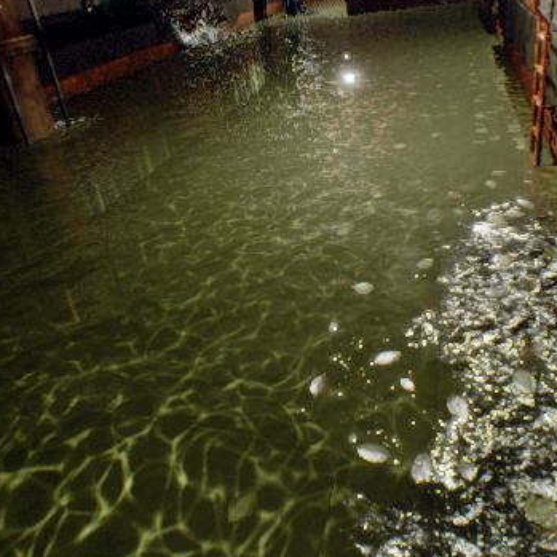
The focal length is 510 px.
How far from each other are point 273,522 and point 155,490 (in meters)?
1.77

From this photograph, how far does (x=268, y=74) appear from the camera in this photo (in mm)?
24866

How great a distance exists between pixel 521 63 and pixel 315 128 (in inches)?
529

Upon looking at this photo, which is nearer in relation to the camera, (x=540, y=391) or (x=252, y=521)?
(x=540, y=391)

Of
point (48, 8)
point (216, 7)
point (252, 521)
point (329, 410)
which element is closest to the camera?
point (252, 521)

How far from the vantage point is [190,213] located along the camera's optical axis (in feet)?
47.4

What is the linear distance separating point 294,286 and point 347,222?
3041 mm

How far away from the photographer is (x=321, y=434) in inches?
307

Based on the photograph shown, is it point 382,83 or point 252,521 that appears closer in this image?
point 252,521

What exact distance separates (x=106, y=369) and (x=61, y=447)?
1.61 metres

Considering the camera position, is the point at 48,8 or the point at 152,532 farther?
the point at 48,8

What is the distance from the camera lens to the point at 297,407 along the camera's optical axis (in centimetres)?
839

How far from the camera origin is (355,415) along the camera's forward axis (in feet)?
25.8

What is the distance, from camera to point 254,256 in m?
12.2

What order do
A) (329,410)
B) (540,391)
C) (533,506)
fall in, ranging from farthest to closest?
1. (329,410)
2. (540,391)
3. (533,506)

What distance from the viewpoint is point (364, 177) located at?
1529cm

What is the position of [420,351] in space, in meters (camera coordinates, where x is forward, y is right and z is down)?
(8.58, 2.26, 1.10)

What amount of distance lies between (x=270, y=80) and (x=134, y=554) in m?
22.7

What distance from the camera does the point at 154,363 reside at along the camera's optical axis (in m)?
9.82

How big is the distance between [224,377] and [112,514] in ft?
8.75

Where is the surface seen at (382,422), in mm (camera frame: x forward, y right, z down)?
(7666, 1438, 1933)

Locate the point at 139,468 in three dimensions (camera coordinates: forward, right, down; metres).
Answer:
(7.87, -2.02, 2.65)

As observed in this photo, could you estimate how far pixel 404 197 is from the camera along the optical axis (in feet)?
44.4
